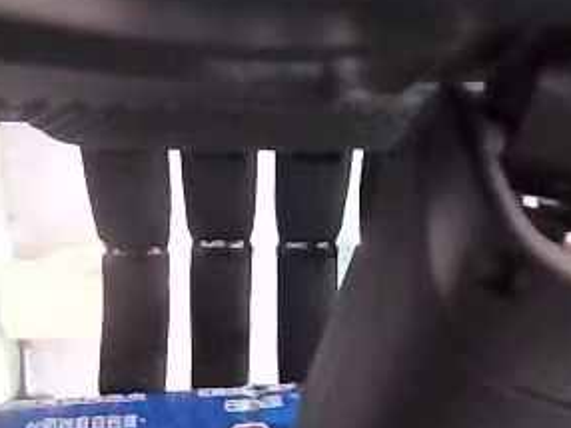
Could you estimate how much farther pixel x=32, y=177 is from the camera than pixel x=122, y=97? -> 50.8 cm
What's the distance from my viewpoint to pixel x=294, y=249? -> 15.0 cm
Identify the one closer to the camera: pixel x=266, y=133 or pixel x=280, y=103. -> pixel x=280, y=103
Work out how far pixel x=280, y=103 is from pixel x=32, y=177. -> 55.9 cm
